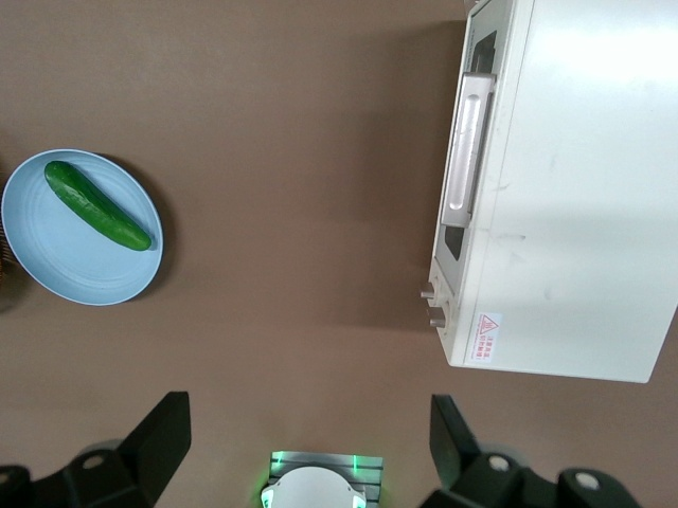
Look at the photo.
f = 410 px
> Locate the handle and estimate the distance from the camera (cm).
(466, 159), 35.9 cm
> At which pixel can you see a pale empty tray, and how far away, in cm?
not found
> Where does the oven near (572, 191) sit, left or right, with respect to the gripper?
right
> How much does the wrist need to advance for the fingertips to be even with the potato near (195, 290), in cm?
potato not visible
